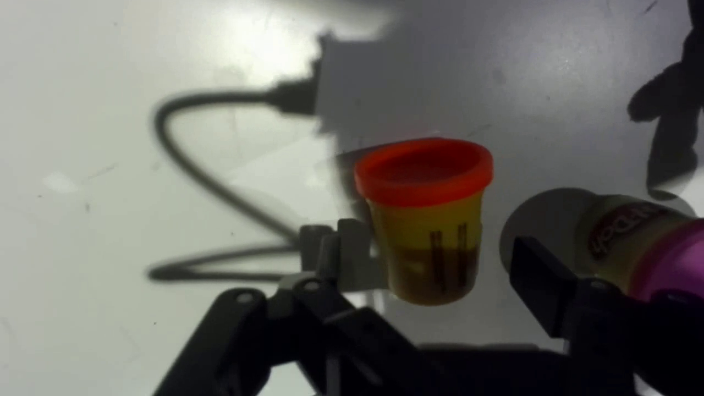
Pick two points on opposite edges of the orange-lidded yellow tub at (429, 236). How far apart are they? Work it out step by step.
Real size ~ 6.7 cm
Edges: (423, 139), (423, 305)
Size in the image = 305 - 139 = 166 px
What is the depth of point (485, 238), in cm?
19.1
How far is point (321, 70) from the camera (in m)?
0.167
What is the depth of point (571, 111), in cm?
17.3
